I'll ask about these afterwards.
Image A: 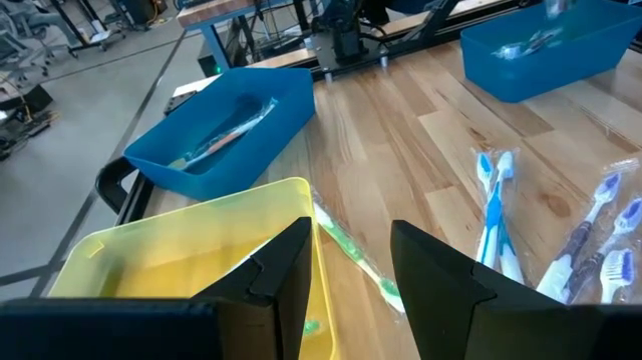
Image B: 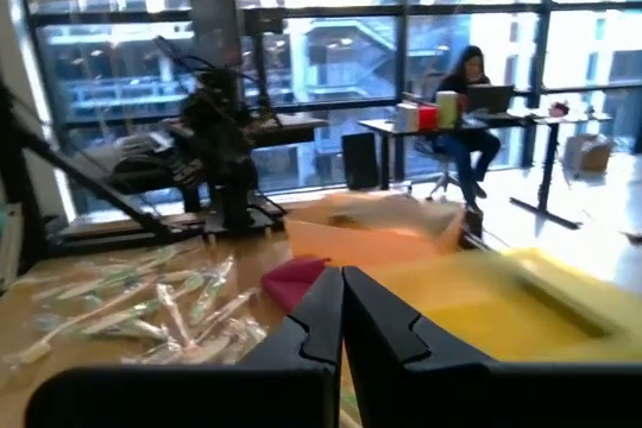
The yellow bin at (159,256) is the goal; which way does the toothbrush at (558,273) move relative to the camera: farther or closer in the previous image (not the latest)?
farther
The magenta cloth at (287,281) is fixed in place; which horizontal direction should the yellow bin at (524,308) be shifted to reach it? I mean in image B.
left
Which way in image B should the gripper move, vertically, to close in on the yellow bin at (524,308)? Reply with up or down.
down
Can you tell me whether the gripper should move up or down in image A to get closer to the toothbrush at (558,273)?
down
